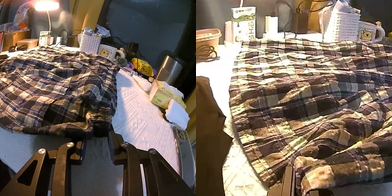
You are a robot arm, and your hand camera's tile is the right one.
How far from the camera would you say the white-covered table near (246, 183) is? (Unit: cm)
15.9

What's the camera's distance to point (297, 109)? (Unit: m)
0.242

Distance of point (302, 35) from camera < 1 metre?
Yes

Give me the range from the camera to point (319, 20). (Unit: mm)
584

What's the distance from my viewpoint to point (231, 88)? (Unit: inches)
11.1

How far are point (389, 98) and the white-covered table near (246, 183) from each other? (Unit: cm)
24.4

